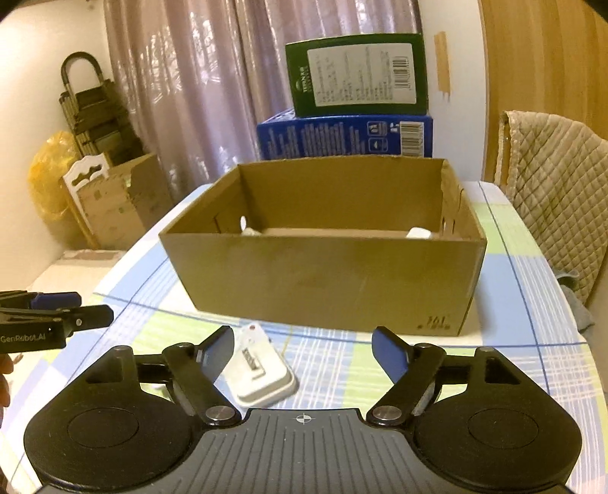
The surface at <415, 246> is at a depth of 21.9 cm.
The surface at <503, 267> is at a depth of 34.5 cm.
The surface at <118, 59> is at a depth of 125.8 cm.
The surface at <525, 165> is at a depth of 45.3 cm.
